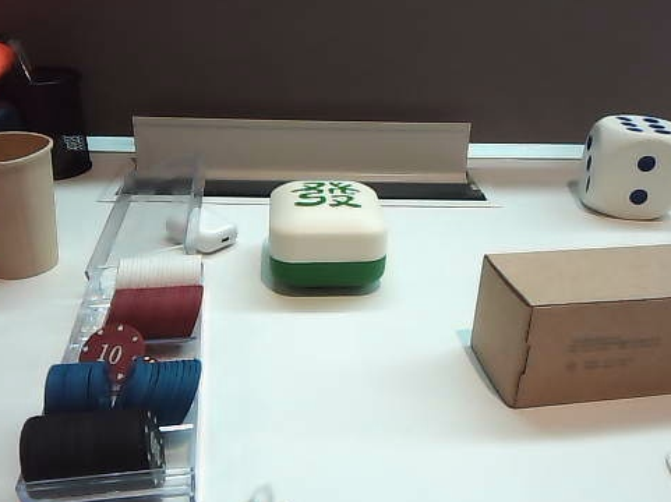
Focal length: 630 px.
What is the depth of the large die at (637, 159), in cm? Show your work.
Actual size ≈ 10.0 cm
Endpoints: (628, 218), (644, 116)
Apparent size = sqrt((644 - 628)^2 + (218 - 116)^2) = 103 px
Depth = focal length * actual size / apparent size = 630 * 10.0 / 103 = 61.2 cm
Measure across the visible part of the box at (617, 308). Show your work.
Actual size ≈ 8.9 cm
Endpoints: (614, 249), (623, 396)
Apparent size = sqrt((623 - 614)^2 + (396 - 249)^2) = 147 px
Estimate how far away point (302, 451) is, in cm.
32.8
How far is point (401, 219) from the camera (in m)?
0.598
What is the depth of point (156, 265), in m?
0.420
